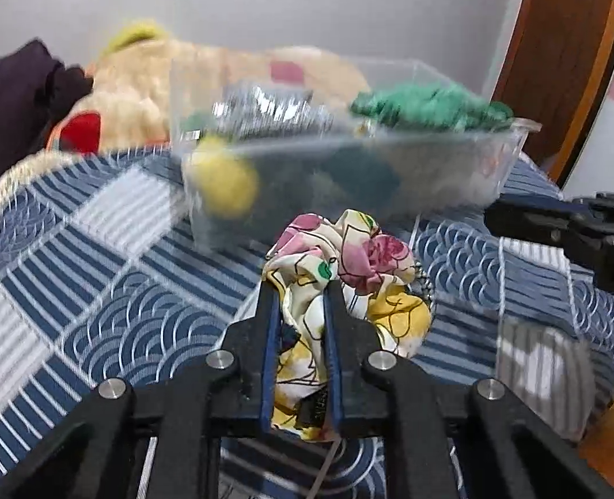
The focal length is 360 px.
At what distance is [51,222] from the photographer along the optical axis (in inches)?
8.21

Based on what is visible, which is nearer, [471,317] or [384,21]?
[471,317]

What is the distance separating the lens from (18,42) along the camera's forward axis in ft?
2.935

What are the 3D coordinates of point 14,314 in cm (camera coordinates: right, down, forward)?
(-17.2, 4.6, 15.5)

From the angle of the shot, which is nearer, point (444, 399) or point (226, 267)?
point (444, 399)

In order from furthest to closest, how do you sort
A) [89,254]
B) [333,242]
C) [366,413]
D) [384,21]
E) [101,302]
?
[384,21] > [89,254] > [101,302] > [333,242] > [366,413]

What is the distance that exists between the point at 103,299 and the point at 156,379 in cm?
5.9

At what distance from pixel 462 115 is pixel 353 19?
1587mm

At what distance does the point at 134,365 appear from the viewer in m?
0.156

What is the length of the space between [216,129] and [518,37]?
2425 mm

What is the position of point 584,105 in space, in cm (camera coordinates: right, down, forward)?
(107.5, -50.4, 96.0)

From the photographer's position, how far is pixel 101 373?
0.489 ft

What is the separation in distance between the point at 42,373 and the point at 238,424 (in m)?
0.141

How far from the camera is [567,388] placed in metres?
0.160

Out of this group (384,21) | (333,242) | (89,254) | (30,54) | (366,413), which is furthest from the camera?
(384,21)

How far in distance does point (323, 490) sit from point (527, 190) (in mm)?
317

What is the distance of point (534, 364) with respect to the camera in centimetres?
17.5

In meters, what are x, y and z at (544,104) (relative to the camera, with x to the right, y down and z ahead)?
(1.448, -0.825, 1.656)

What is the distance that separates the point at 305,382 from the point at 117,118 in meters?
0.573

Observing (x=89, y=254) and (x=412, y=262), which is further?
(x=89, y=254)

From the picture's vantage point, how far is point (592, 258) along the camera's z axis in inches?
3.79

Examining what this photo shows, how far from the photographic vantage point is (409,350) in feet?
0.441

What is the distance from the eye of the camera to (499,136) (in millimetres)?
221
